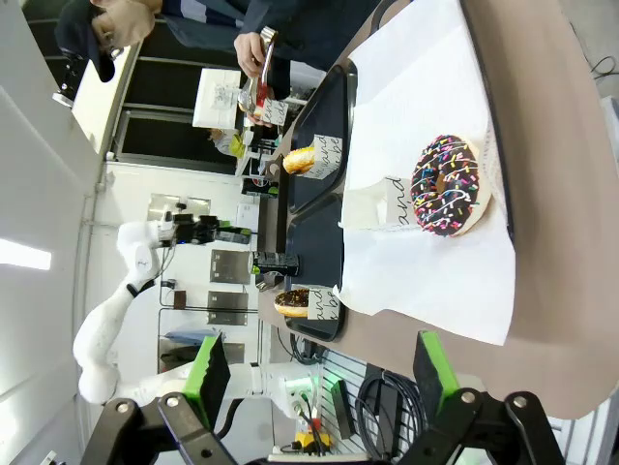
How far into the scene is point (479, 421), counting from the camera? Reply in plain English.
8.0 cm or so.

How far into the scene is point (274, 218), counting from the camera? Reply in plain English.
103.9 cm or so.

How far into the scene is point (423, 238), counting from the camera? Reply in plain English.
38.6 cm or so.

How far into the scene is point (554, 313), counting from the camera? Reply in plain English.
22.5 cm or so.

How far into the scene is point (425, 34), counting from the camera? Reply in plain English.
39.6 cm or so.

